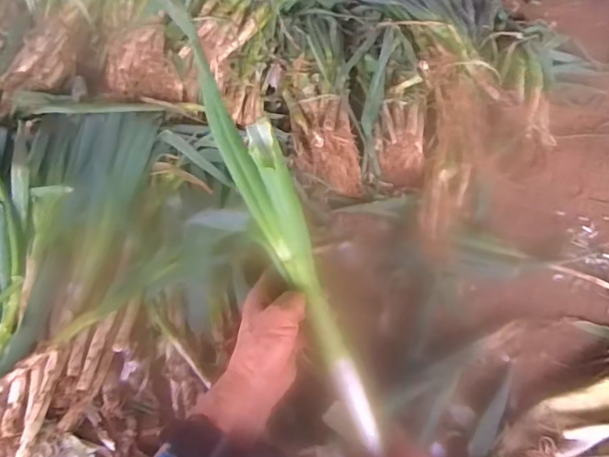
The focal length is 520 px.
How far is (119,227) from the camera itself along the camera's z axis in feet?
3.715

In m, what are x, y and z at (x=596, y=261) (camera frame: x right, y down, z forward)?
(0.748, 0.084, 1.318)

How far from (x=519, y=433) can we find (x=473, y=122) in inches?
38.69

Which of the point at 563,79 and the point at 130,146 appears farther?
the point at 563,79

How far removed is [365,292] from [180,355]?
436mm

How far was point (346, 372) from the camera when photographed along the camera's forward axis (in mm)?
489

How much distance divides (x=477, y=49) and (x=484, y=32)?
13.6cm

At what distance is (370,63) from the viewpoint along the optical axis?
1669mm

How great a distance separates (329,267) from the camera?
3.929 ft

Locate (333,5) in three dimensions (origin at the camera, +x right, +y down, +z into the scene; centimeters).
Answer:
(12.6, -95.7, 217.3)

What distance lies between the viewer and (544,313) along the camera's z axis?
46.75 inches

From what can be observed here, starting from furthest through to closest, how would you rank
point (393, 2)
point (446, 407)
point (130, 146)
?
1. point (393, 2)
2. point (130, 146)
3. point (446, 407)

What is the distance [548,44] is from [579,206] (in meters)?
0.835

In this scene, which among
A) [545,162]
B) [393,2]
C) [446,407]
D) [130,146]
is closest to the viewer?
[446,407]

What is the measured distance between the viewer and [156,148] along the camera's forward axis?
1.264 metres

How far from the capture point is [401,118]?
1.577 m

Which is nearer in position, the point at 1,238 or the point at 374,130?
the point at 1,238

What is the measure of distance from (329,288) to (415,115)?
0.710 m

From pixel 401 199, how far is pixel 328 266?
39.7 centimetres

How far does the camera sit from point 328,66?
1.651 metres

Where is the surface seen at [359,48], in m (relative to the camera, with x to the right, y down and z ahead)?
(0.191, -0.616, 1.737)

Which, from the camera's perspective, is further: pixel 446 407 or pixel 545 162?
pixel 545 162

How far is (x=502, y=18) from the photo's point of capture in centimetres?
209.0
